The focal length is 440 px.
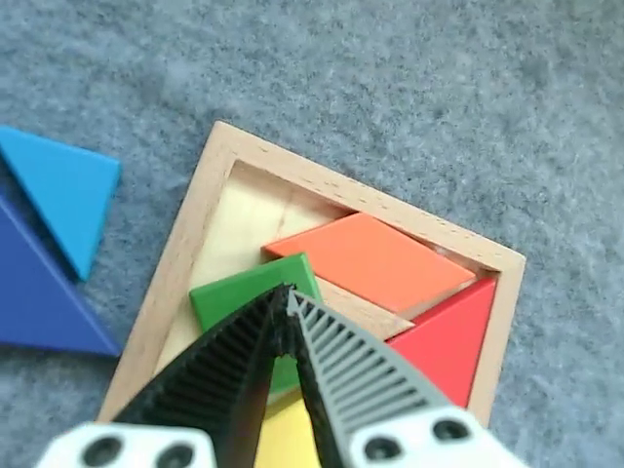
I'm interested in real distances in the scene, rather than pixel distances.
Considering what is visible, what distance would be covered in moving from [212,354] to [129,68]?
8.9cm

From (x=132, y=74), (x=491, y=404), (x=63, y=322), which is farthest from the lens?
(x=491, y=404)

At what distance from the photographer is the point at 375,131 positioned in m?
0.156

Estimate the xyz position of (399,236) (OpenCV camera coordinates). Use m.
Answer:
(0.029, 0.000, 0.144)

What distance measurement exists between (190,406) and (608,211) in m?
0.188

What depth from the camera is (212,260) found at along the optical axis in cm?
13.1

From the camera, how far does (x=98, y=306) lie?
0.123m

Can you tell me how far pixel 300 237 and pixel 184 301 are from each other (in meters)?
0.039

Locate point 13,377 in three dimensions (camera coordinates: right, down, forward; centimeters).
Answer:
(-7.8, 3.7, 11.5)

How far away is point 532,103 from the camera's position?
0.180 metres

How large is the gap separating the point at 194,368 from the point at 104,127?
7.7 cm

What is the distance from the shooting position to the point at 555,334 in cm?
17.4

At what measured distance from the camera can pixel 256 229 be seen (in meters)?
0.137

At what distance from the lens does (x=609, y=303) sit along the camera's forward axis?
18.4 centimetres

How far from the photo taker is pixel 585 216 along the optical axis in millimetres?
184

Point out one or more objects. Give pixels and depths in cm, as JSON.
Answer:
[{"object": "dark blue triangle", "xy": [34, 287], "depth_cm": 11.0}, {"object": "tray", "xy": [221, 155], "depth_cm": 13.0}, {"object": "light blue triangle", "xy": [63, 190], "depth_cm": 11.5}]

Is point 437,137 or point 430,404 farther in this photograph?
point 437,137

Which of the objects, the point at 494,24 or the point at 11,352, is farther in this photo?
the point at 494,24
